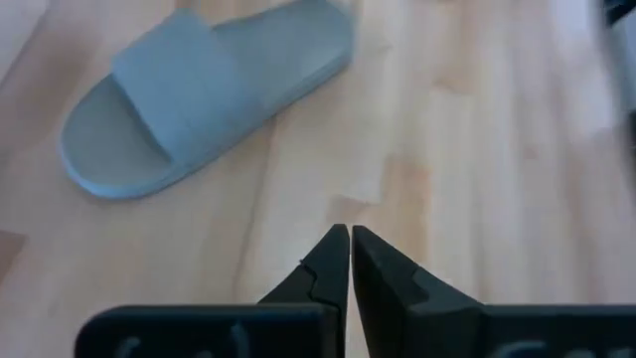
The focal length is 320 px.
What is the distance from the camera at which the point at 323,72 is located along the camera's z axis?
0.950ft

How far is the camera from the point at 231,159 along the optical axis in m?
0.257

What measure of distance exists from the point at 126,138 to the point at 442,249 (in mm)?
263

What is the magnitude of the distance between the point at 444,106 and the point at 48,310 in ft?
1.143

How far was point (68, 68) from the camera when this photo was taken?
255 mm

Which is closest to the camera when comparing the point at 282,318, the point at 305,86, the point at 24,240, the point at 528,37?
the point at 282,318

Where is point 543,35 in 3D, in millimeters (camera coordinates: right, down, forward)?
(262, -173, 375)

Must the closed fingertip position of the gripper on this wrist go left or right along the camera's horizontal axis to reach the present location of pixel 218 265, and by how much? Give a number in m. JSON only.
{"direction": "left", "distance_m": 0.083}

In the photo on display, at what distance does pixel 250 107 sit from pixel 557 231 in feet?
0.962

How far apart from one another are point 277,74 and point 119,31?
144mm

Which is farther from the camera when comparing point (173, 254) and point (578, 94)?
point (578, 94)

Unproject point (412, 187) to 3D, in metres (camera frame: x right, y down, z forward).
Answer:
(0.079, 0.005, 0.278)

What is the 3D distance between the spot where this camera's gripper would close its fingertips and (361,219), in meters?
0.152

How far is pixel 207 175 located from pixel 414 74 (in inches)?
8.67

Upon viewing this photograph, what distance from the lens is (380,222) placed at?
0.859ft

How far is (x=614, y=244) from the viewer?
30.0cm

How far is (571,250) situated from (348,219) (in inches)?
8.28

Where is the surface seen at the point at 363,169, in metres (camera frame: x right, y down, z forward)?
(0.036, -0.011, 0.275)

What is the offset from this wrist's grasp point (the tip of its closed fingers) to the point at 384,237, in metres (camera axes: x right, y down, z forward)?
(0.041, 0.025, 0.148)

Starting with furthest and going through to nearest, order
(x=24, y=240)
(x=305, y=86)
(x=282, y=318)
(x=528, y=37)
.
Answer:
(x=528, y=37)
(x=305, y=86)
(x=24, y=240)
(x=282, y=318)

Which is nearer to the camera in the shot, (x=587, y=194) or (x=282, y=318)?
(x=282, y=318)

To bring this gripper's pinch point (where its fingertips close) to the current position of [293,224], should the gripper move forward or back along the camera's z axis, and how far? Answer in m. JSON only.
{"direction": "forward", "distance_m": 0.138}

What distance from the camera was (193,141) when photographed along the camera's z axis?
0.742 ft

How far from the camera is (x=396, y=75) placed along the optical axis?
1.034 ft

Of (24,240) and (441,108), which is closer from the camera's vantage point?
(24,240)

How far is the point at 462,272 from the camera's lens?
0.854 feet

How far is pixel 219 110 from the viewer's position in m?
0.228
